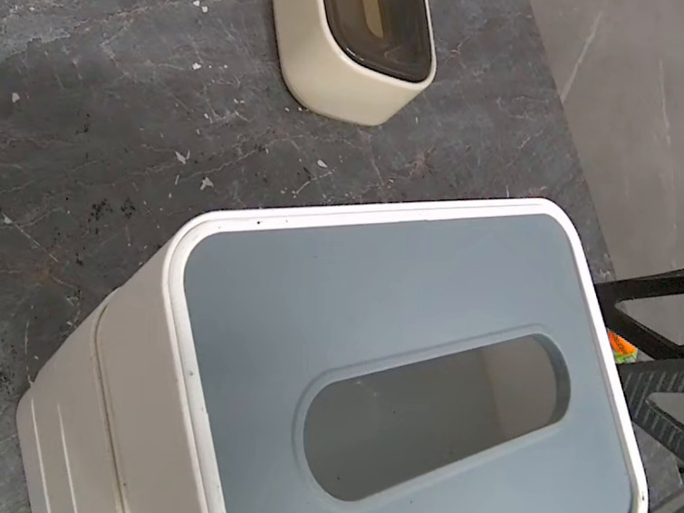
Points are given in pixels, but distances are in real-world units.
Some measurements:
### Measure how far the point at <110, 362> and the point at <6, 89> are from each other.
27.2 cm.

### Does the point at <6, 89> fall at a range of less than 70 cm from the camera? Yes or no?
Yes.

### Work out how far the point at <317, 378> is from the camera's viewpoint.
15.9 cm.

### Is it the case that the point at <64, 230> lies farther from the camera than the point at <110, 362>? Yes or no?
Yes.

### Depth of the point at <76, 68> from the viewer?
40.3 cm.

### Tell me the distance from the camera to the point at <430, 462>.
17.5 cm.

